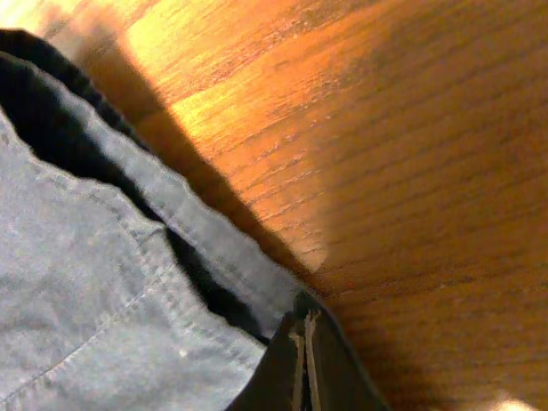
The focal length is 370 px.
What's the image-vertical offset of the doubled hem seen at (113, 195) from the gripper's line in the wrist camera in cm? up by 2.4 centimeters
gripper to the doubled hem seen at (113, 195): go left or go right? left
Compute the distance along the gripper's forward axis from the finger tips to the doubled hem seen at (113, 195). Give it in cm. approx. 3.8 centimeters
